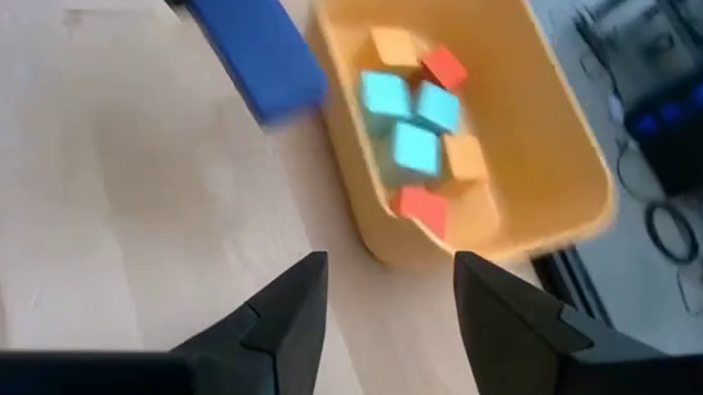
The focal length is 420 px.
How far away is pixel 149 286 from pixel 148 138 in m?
0.080

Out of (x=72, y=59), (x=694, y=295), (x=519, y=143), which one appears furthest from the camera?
(x=694, y=295)

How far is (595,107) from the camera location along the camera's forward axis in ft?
6.791

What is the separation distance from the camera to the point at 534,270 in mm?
297

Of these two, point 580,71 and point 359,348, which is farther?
point 580,71

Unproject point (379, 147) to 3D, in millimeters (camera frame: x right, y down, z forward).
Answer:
(18, -32, 266)

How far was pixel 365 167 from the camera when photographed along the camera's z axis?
21.9 cm

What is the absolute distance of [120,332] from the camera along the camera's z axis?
0.622 feet

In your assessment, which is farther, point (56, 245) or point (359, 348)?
point (359, 348)

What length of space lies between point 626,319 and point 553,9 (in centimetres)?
161.3

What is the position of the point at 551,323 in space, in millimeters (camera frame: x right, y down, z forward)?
(32, 20, 66)

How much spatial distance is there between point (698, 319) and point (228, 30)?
238.3 cm

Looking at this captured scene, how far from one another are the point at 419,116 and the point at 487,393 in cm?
20.4

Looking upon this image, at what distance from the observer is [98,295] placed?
19.1 cm

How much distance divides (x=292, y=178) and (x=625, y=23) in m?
2.934

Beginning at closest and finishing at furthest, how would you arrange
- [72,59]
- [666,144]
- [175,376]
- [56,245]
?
1. [175,376]
2. [56,245]
3. [72,59]
4. [666,144]

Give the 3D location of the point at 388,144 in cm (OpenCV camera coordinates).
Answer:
(2.2, -3.2, 25.6)

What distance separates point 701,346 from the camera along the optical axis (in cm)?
177.4

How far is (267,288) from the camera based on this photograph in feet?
0.270

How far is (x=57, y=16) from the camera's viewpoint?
0.750 ft

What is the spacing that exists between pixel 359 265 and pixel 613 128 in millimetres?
2271

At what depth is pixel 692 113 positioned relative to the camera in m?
1.959

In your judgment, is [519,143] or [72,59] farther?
[519,143]
